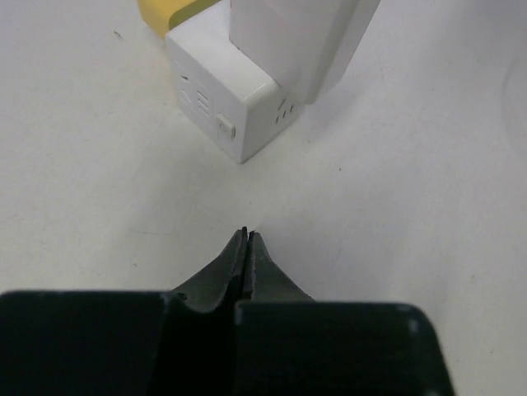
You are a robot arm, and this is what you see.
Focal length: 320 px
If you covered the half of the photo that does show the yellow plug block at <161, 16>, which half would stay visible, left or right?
right
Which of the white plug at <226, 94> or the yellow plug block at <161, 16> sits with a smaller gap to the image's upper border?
the yellow plug block
